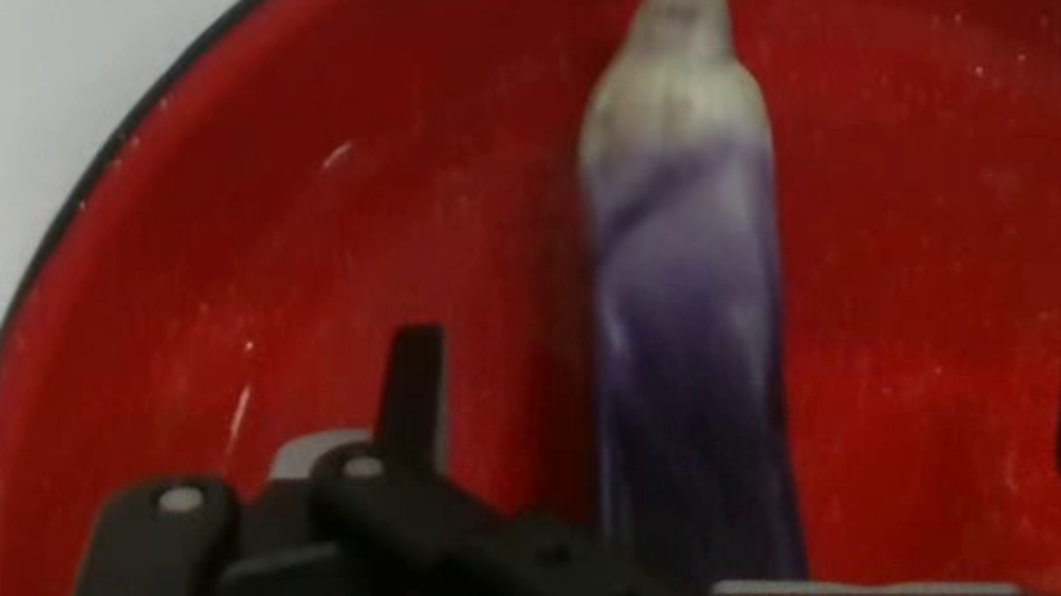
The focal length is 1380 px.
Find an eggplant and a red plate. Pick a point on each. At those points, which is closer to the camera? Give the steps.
Eggplant: at (695, 484), depth: about 19.1 cm
Red plate: at (991, 28), depth: about 21.6 cm
Compare the depths: 19.1 < 21.6
Answer: eggplant
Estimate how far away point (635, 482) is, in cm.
19.4
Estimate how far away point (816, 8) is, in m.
0.22
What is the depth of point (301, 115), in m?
0.22
